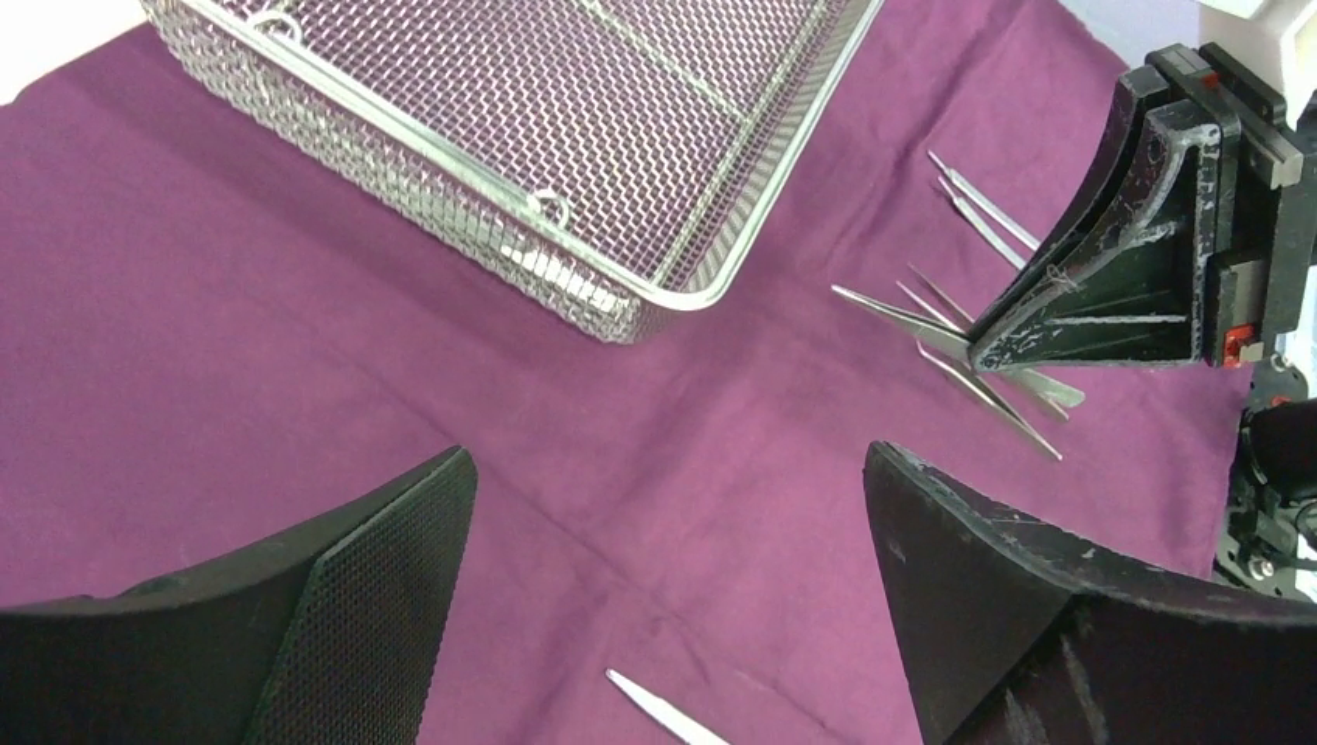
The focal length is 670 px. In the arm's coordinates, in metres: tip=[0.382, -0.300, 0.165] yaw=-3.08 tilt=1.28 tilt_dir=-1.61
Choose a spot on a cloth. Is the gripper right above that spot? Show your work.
Cloth: at (258, 348)
Going straight down, the gripper lands at: (557, 545)
Offset right in the image ≈ -0.121 m
Offset up in the image ≈ 0.067 m
Image right, in the arm's axes = (cos(yaw), sin(yaw)) = (cos(-3.08), sin(-3.08)) = (-0.998, -0.062)
Image up, in the arm's axes = (-sin(yaw), cos(yaw)) = (0.062, -0.998)
Move = offset right × image right + offset up × image up = -0.121 × (-0.998, -0.062) + 0.067 × (0.062, -0.998) = (0.125, -0.059) m
Goal = tip + move = (0.382, -0.300) + (0.125, -0.059) = (0.507, -0.359) m
Distance to move = √(0.125² + (-0.059)²) = 0.138 m
Lined up (within 0.02 m)? 0.138 ≥ 0.02, so no
